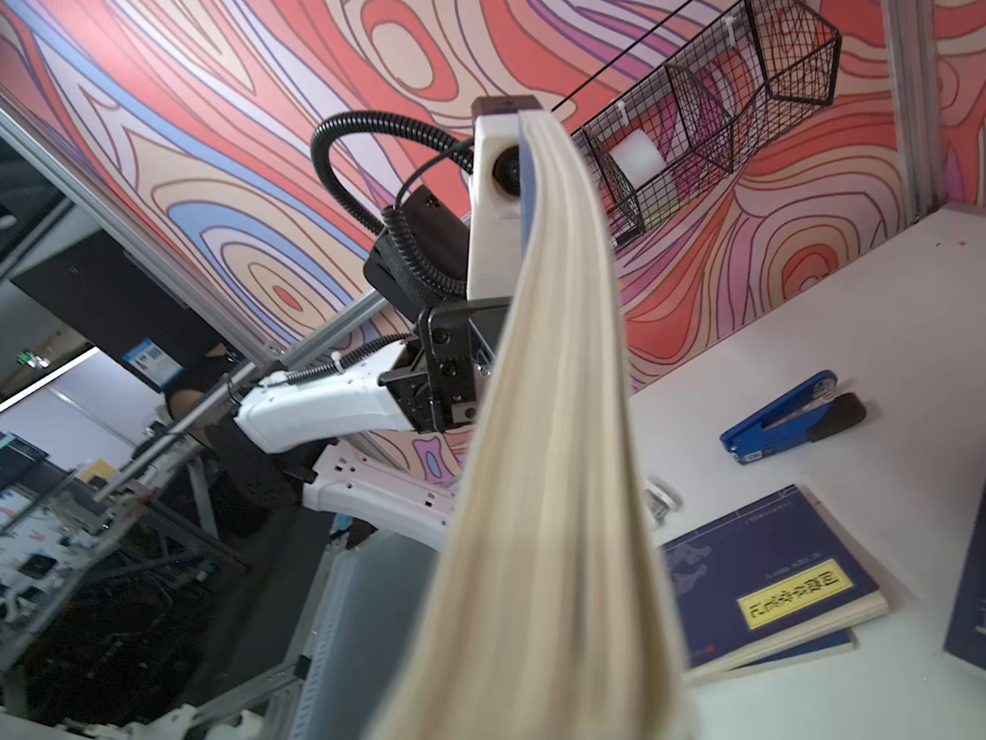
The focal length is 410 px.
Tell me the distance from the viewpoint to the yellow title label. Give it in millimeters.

384

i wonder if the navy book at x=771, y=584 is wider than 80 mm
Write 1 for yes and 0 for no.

1

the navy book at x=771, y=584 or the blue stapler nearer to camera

navy book

